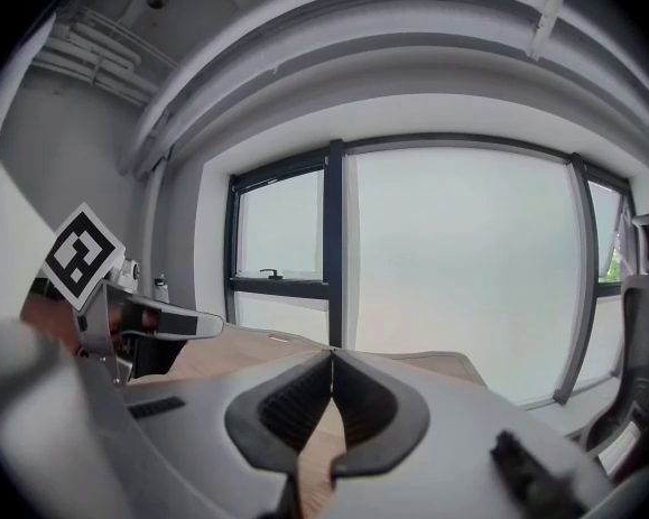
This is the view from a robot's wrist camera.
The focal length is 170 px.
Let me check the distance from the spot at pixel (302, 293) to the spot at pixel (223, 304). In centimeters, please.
around 73 cm
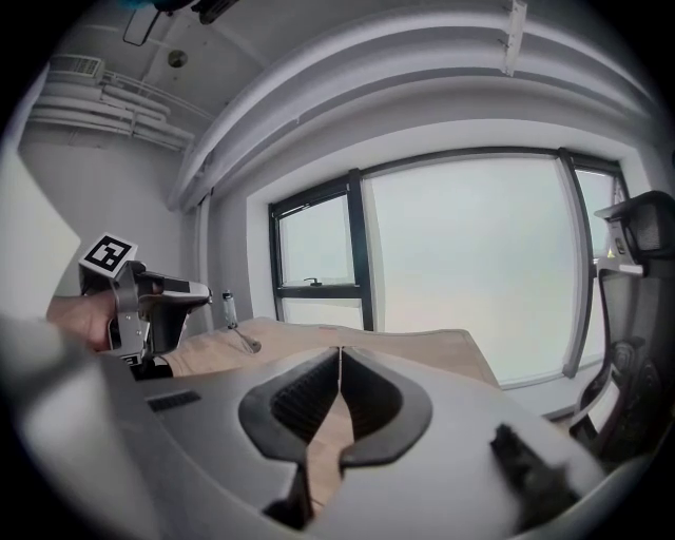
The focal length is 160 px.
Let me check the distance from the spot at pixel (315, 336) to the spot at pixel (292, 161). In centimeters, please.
around 120 cm
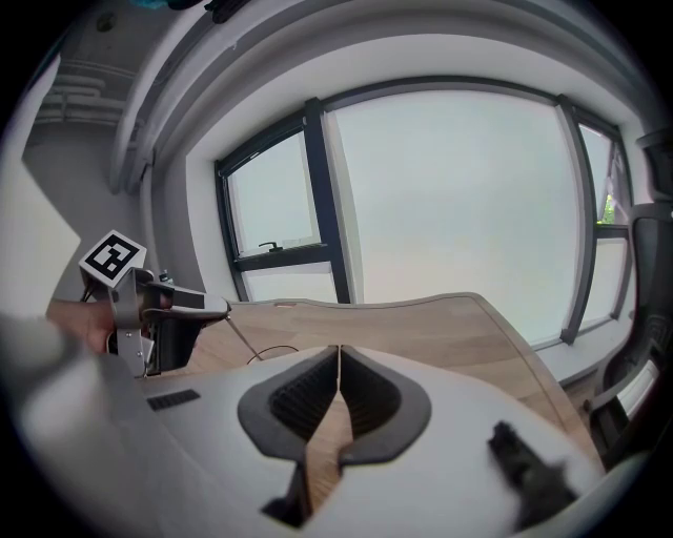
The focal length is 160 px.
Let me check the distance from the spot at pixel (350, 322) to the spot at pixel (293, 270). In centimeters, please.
around 73 cm
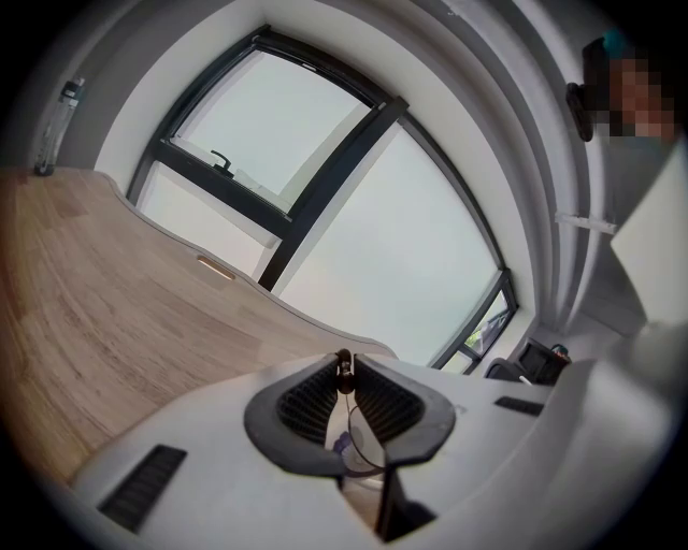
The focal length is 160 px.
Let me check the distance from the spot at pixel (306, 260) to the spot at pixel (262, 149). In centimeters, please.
around 60 cm
